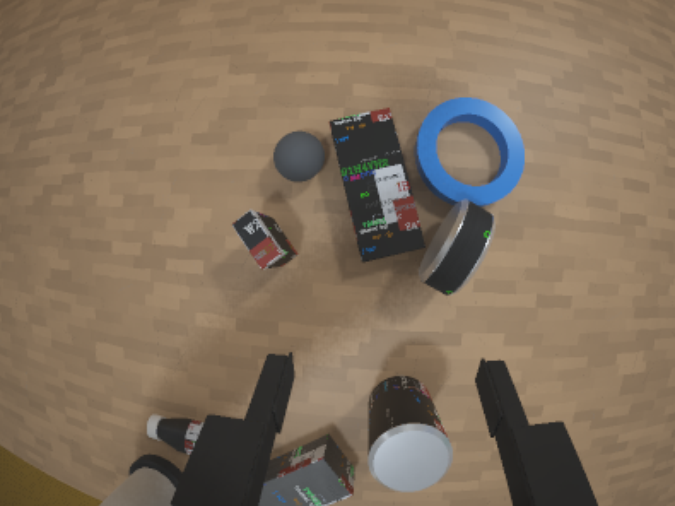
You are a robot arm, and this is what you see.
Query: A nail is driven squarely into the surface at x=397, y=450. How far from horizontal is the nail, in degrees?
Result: 90
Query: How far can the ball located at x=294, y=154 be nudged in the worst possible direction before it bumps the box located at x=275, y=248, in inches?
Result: 1.6
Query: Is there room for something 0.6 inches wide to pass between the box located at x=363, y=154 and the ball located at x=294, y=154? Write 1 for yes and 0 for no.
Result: 0
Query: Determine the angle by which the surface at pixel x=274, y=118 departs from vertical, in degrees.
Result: 90
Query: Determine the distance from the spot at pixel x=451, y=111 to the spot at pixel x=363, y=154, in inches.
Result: 4.1
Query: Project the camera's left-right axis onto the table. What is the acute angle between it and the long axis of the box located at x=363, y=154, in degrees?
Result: 77
